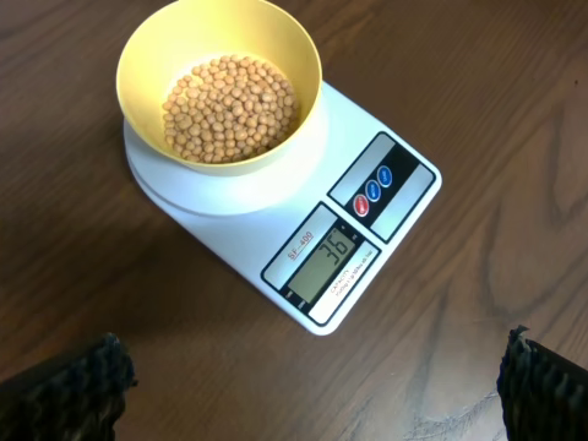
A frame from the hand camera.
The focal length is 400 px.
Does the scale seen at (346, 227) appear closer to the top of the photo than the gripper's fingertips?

yes

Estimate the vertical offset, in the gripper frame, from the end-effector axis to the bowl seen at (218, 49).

58 mm up

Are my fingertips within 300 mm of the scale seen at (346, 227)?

yes

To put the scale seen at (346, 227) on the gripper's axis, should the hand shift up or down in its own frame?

down

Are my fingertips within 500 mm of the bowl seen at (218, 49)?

yes

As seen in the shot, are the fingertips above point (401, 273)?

no

